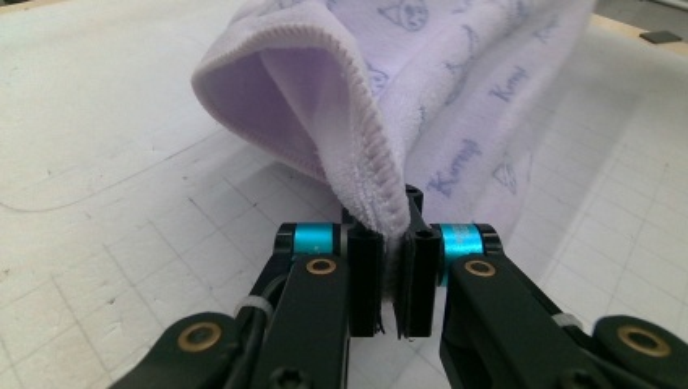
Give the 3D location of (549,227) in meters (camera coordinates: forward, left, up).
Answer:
(0.173, -0.101, -0.016)

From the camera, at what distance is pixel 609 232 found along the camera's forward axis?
0.573 feet

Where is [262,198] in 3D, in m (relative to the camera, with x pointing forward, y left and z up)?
(0.171, 0.040, -0.002)

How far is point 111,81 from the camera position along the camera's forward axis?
0.740 ft

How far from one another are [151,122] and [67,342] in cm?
12.4

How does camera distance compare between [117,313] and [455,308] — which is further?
[117,313]

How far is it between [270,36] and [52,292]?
0.126 metres

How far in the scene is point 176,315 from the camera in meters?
0.131

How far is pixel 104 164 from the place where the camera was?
0.583 ft

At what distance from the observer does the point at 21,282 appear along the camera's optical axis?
134 millimetres

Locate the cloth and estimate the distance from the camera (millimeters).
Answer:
(382, 180), 88 millimeters

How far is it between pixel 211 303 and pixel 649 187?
239mm

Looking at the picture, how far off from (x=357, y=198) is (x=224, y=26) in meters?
0.262

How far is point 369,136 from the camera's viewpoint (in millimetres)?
89

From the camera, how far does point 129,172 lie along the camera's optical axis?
0.574 ft

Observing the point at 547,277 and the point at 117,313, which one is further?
the point at 547,277

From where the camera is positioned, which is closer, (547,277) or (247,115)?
(247,115)

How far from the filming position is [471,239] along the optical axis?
0.268 feet
